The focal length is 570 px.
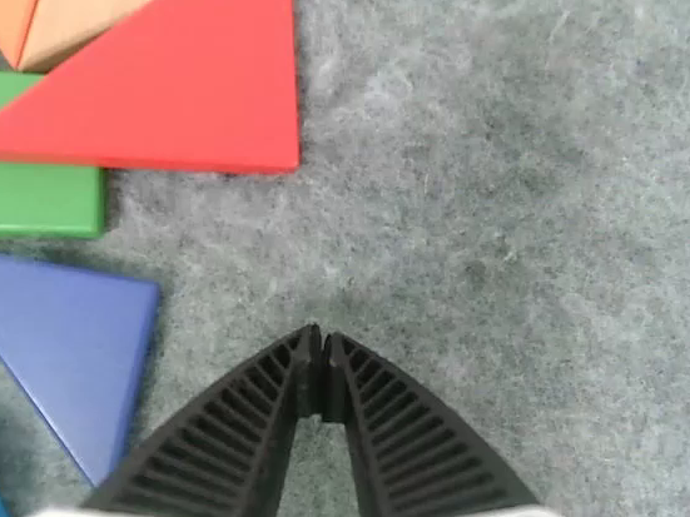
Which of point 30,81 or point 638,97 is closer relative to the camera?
point 30,81

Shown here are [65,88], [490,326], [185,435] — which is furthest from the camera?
[490,326]

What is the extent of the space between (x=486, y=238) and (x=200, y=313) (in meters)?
0.074

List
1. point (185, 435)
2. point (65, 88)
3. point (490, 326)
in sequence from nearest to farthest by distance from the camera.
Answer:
point (185, 435) < point (65, 88) < point (490, 326)

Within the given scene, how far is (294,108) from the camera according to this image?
5.34 inches

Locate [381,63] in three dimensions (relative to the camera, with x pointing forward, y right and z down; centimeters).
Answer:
(14.6, 0.9, -5.0)

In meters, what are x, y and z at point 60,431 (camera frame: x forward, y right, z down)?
(0.121, -0.060, 0.036)

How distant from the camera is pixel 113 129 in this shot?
12.4 centimetres

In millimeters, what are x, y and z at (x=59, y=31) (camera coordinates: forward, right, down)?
(126, -63, -50)

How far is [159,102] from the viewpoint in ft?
0.419

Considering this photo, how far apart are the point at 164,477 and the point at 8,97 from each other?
0.089 m

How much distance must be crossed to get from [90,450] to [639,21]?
182mm

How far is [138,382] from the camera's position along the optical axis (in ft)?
0.412

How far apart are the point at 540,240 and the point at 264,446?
0.096m

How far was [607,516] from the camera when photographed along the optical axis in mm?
151

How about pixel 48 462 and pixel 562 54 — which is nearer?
pixel 48 462

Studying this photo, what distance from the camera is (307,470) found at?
13.7 centimetres

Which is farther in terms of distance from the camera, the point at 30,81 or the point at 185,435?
the point at 30,81

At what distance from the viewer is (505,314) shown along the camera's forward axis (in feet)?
0.485

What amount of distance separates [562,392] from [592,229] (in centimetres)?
4.5

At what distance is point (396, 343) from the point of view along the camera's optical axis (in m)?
0.140

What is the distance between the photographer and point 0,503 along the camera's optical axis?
12.1 cm

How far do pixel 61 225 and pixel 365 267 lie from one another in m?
0.068
